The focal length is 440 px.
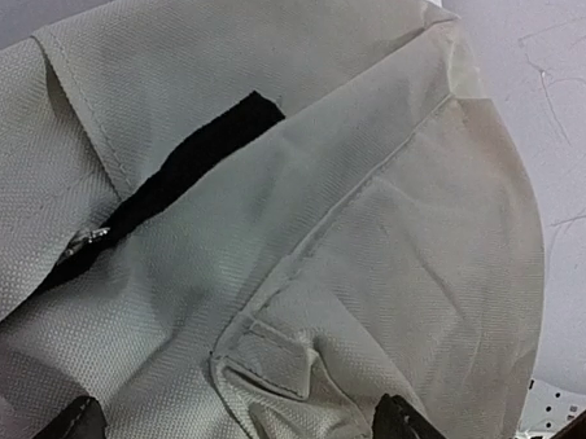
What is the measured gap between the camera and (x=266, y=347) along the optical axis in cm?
10.6

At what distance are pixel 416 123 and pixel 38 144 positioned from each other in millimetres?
139

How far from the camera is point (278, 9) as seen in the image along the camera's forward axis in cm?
14.1

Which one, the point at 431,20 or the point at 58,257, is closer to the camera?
the point at 58,257

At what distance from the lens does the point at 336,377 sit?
109 millimetres

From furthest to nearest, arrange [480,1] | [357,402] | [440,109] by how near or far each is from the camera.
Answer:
1. [480,1]
2. [440,109]
3. [357,402]

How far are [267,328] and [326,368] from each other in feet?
0.061

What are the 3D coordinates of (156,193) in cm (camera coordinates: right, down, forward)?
(-3.2, -0.6, 10.0)

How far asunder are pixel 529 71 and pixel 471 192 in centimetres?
36.9

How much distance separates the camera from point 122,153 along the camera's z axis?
0.098 meters

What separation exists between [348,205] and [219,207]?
0.045 m

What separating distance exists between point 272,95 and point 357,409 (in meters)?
0.095

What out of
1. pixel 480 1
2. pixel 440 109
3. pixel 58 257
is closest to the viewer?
pixel 58 257

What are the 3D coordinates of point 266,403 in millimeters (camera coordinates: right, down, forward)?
(-6, 45, 102)

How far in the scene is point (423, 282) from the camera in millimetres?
139

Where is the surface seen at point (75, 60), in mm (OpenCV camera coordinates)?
(-51, -38, 91)

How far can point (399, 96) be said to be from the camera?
0.166 m

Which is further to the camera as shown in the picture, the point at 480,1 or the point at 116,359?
the point at 480,1

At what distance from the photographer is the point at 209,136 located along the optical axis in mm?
114

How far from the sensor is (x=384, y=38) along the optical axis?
0.570 ft

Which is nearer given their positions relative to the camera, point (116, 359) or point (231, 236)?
point (116, 359)

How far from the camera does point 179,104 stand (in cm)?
11.1

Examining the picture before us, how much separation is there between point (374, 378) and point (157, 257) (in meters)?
0.064
